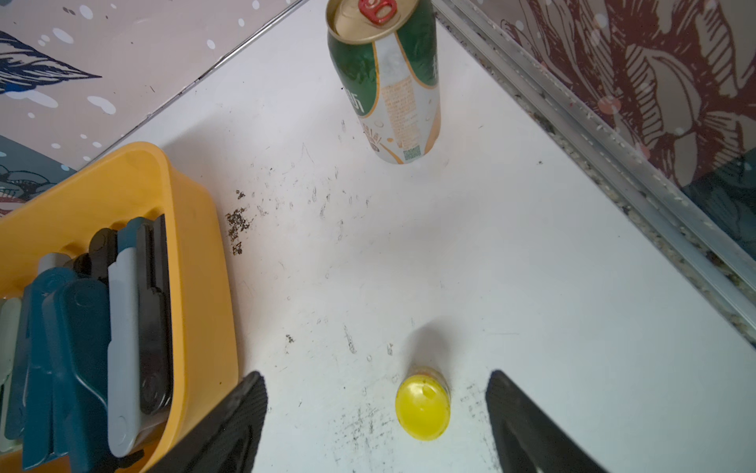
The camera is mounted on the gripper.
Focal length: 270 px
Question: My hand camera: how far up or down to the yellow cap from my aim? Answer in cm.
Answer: down 6.9cm

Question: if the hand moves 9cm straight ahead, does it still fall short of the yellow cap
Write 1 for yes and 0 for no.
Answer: 0

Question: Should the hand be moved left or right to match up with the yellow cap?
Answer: right

